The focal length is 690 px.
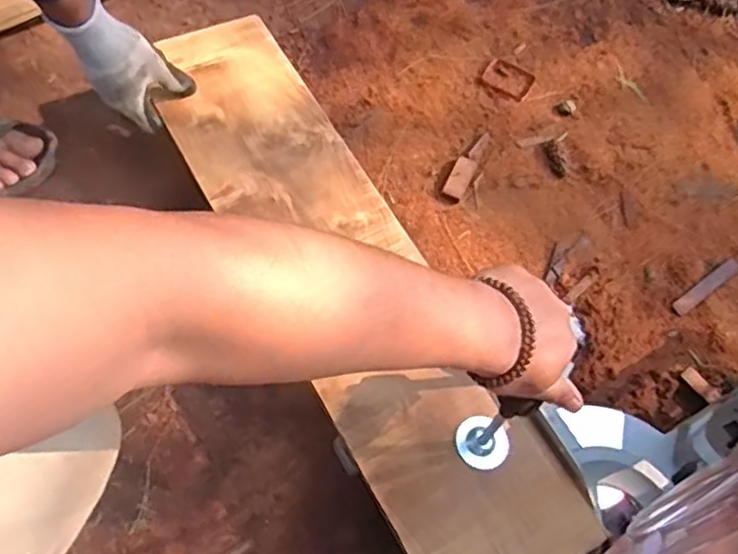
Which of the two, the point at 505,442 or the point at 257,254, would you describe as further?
the point at 505,442

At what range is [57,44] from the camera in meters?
0.94

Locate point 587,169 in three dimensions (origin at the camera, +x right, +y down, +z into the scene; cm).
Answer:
(31.5, -15.5, 97.3)

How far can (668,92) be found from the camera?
109.9cm

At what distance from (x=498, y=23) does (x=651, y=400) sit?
66.8 cm

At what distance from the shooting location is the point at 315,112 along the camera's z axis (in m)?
0.84

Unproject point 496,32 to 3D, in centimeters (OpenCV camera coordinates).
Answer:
(21.1, -40.3, 111.3)

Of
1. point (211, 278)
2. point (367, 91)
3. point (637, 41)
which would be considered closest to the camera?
point (211, 278)

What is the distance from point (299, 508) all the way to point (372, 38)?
0.70 meters

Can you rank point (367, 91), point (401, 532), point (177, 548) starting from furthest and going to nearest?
point (367, 91) → point (177, 548) → point (401, 532)

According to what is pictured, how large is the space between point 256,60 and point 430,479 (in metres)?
0.55

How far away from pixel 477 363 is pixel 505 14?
2.945 ft

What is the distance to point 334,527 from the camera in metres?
0.70

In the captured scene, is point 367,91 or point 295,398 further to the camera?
point 367,91

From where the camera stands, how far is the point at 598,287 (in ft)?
2.77

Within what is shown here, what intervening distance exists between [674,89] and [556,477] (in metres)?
0.75

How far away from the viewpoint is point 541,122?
1011 mm

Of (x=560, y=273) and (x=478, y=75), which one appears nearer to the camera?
(x=560, y=273)

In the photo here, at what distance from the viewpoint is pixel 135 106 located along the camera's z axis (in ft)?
2.51

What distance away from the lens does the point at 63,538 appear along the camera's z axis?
42.2cm

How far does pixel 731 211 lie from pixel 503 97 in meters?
0.37

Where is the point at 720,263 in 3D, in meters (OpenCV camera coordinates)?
(0.475, -0.018, 0.907)

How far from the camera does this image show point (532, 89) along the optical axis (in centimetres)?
104.6
